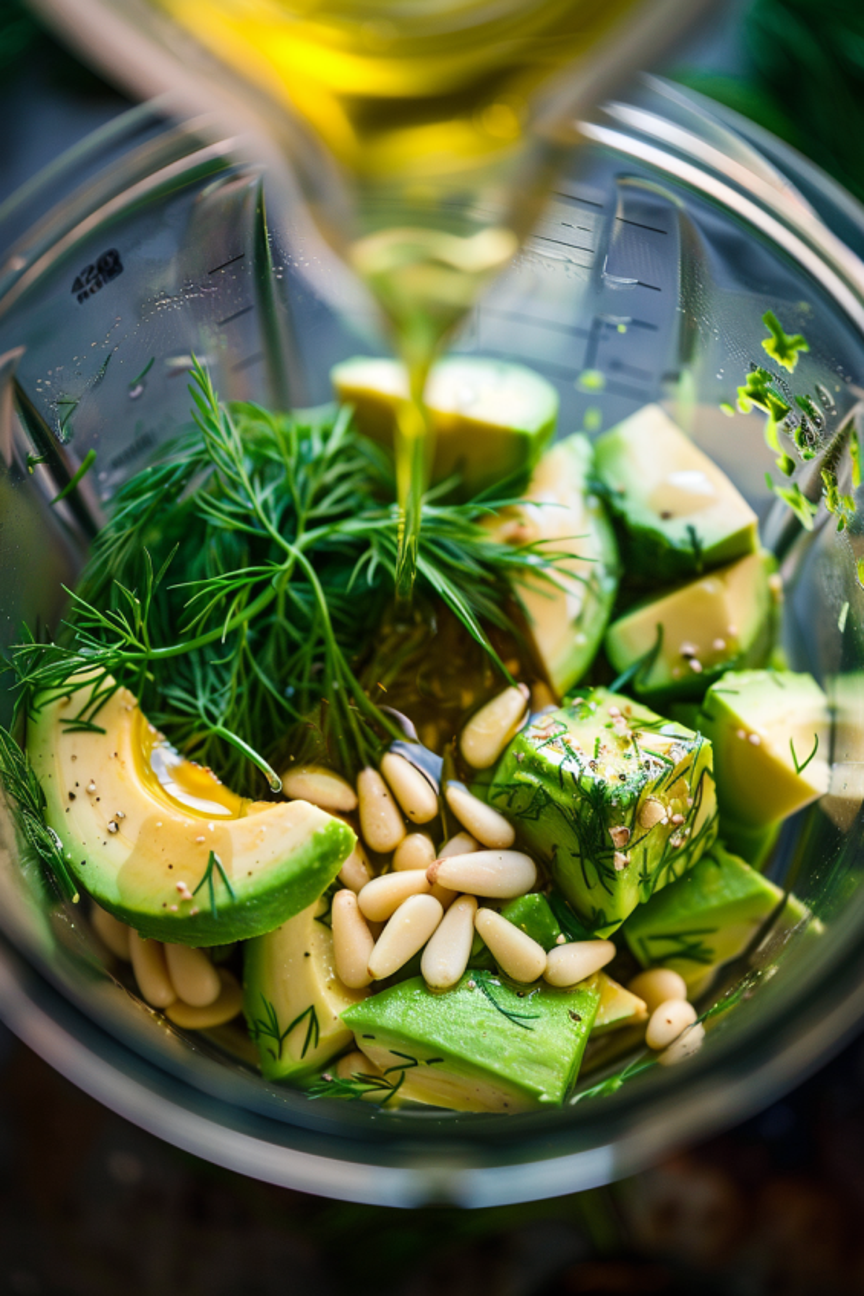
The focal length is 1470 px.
The straight-line distance between the green avocado cube at (577, 568) and the pine nut at (487, 874) is 2 inches.
Comparing the green avocado cube at (577, 568) with the pine nut at (487, 874) by longest dimension, the larger is the green avocado cube.
Seen from the camera, the avocado chunk at (175, 833) lies at a depth of 7 inches.
